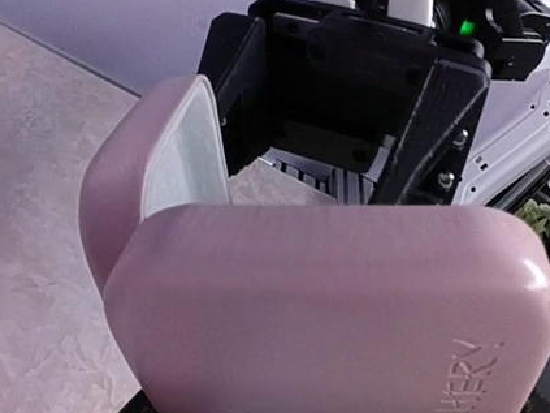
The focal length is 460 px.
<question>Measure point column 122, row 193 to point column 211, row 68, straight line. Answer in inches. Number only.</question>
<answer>3.8</answer>
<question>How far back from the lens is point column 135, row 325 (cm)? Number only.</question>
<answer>6.2</answer>
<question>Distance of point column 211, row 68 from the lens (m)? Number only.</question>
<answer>0.163</answer>
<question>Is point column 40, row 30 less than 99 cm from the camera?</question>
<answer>yes</answer>
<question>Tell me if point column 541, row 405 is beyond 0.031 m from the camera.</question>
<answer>yes</answer>
